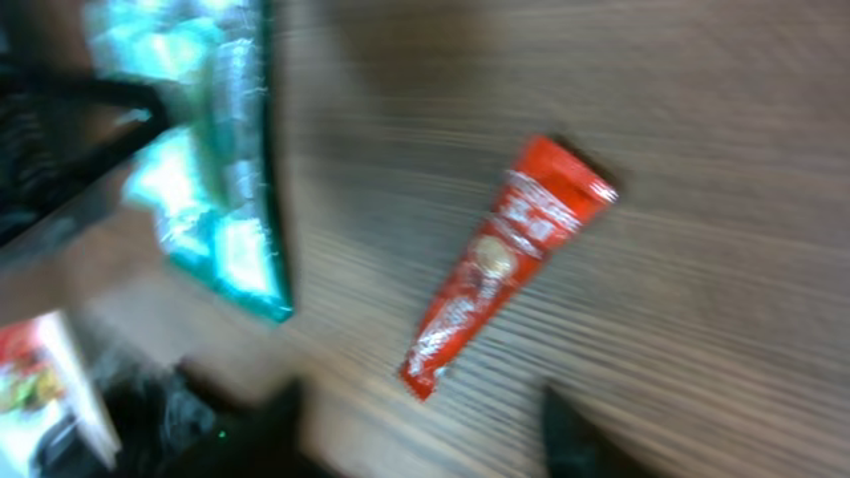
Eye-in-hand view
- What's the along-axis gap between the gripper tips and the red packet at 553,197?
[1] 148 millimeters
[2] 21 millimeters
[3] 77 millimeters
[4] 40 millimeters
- 3
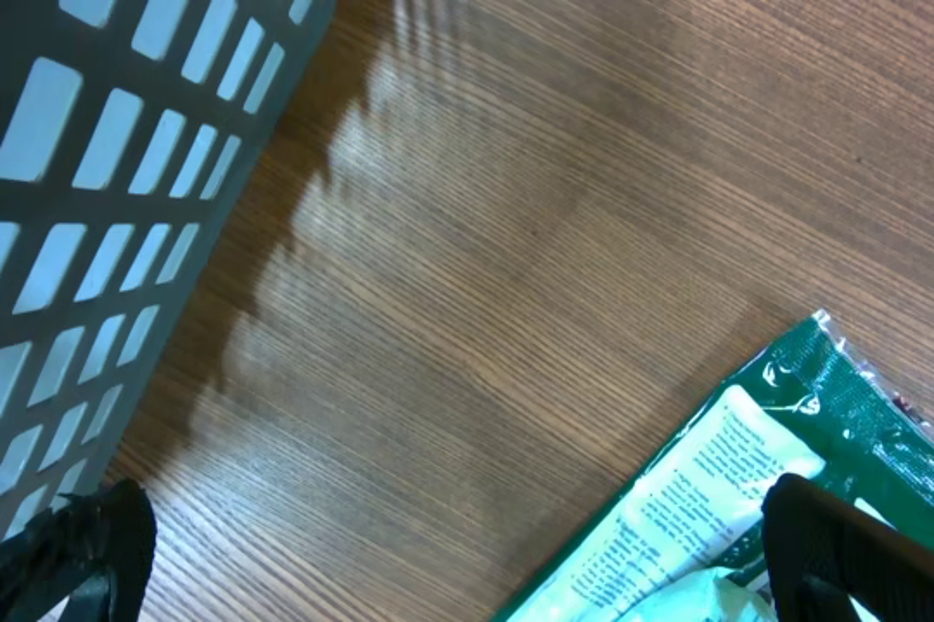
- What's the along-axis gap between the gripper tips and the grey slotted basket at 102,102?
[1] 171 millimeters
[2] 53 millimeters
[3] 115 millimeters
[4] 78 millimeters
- 4
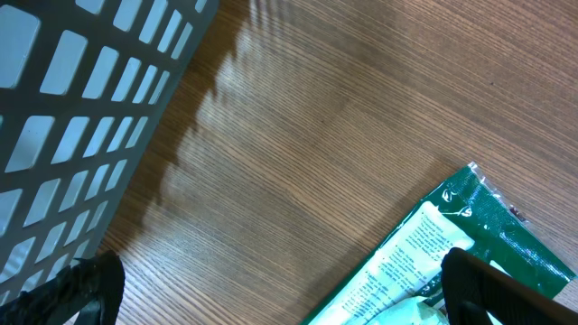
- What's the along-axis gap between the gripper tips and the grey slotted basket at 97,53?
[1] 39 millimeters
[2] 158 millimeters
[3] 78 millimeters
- 3
